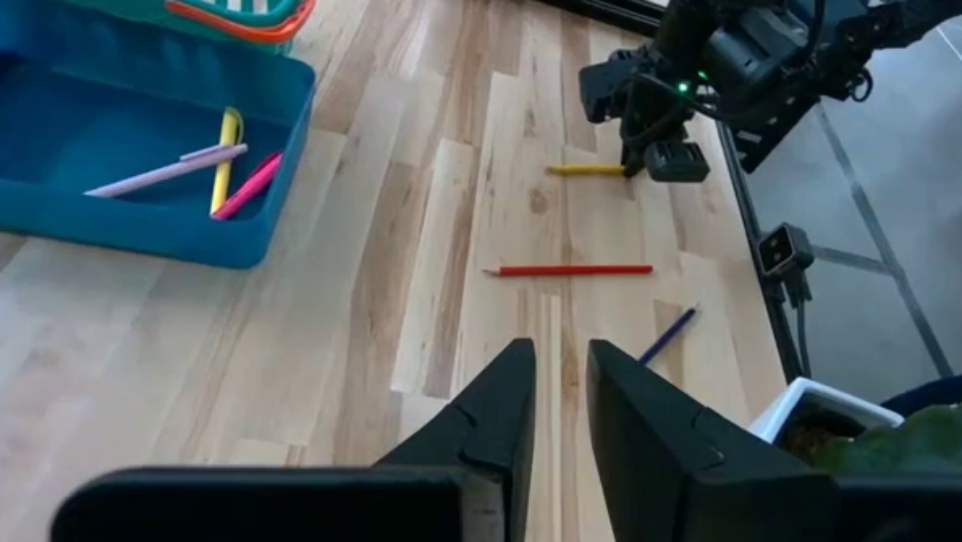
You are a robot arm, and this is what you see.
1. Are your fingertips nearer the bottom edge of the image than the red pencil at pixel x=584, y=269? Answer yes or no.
Yes.
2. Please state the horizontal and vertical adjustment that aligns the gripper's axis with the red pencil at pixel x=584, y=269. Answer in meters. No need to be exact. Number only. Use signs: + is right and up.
[+0.05, -0.11]
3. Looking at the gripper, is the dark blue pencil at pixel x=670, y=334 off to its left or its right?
right
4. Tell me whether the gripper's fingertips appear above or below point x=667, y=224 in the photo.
Below.
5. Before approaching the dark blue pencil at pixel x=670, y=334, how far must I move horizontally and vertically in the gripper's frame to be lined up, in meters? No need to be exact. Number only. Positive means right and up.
[+0.13, -0.16]
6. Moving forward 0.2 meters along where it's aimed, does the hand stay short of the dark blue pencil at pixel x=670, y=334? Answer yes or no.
Yes.
